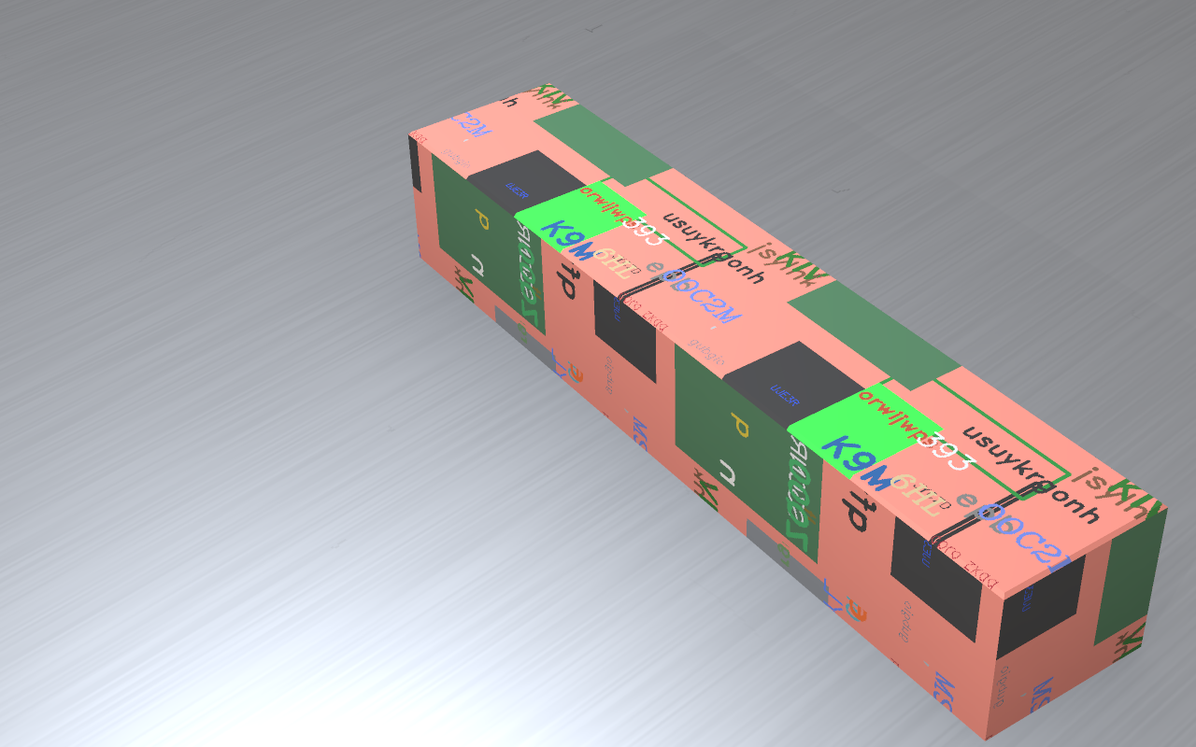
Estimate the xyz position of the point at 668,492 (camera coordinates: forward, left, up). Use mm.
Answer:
(436, -16, -26)

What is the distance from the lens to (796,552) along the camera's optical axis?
1.335 feet

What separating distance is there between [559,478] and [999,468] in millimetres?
105

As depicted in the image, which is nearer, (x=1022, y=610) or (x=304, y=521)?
(x=1022, y=610)

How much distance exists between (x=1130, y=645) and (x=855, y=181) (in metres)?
0.18

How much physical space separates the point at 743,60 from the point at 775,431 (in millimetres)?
225

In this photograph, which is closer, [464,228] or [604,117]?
[464,228]

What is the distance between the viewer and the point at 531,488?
1.437 feet

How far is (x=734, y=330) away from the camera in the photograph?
41.9cm

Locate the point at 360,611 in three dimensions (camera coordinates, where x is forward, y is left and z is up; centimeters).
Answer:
(40.8, 4.9, -4.9)

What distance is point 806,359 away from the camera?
0.41 meters

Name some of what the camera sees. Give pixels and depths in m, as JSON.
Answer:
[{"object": "box", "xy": [795, 408], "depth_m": 0.397}]

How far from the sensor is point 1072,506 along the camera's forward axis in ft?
1.22

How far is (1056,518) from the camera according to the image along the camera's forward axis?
0.37 m

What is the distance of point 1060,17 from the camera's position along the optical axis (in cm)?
61.2

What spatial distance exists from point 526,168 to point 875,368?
0.364 ft

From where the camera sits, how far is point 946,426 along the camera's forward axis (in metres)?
0.39

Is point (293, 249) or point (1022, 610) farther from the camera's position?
point (293, 249)
